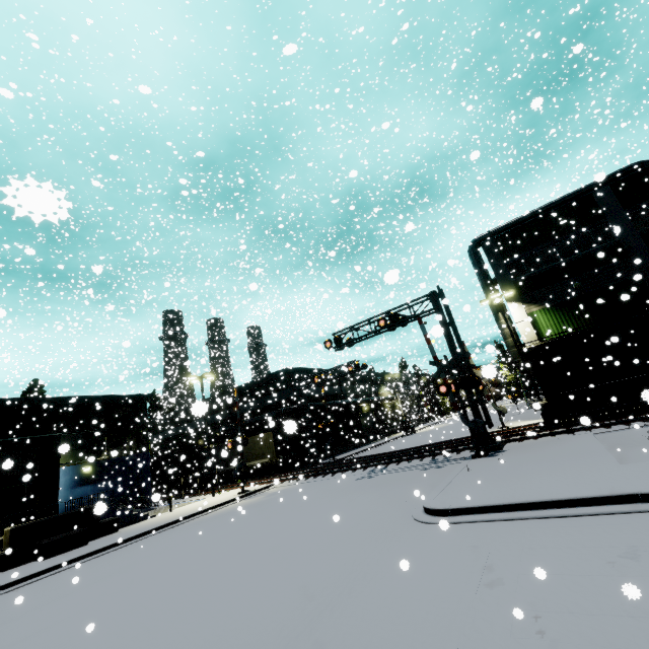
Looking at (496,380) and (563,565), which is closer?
(563,565)

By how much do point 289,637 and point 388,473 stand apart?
48.9 feet

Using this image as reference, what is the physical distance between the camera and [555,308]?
24.5 metres

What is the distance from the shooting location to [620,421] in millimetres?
15258

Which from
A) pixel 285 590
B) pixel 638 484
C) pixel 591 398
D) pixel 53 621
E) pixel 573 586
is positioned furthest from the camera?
pixel 591 398

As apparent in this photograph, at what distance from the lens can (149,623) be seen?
700 cm

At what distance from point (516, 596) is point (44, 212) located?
704 centimetres

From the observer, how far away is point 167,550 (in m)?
13.1

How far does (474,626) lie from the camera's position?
452cm

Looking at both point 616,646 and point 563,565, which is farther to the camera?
point 563,565

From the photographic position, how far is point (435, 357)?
57.4 feet

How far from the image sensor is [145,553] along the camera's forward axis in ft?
44.4

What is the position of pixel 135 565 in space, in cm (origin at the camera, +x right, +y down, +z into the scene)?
(-699, 890, 1199)

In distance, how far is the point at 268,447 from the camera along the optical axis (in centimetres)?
3212

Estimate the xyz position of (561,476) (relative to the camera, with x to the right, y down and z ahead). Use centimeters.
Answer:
(695, 445, 953)

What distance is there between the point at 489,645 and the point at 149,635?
6403 mm

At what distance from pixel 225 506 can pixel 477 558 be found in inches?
738

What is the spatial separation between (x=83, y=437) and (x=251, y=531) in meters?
24.7

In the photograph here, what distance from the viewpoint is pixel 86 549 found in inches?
635

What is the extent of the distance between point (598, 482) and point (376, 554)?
5941mm

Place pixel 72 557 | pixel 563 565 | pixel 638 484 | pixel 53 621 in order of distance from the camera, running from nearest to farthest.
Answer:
pixel 563 565, pixel 638 484, pixel 53 621, pixel 72 557

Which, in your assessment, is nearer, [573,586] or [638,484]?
[573,586]

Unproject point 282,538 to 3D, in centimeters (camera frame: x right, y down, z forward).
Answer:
(-141, 720, 1089)
